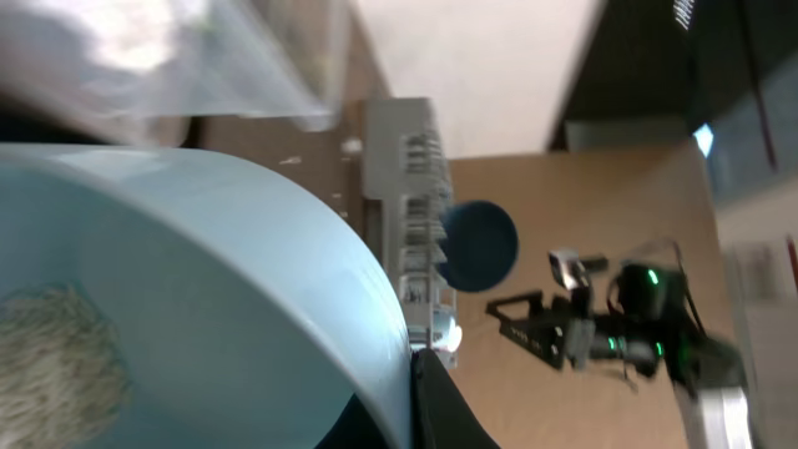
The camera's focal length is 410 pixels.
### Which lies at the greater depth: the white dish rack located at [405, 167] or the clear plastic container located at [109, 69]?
The white dish rack

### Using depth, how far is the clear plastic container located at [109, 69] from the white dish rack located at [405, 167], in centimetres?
44.9 centimeters

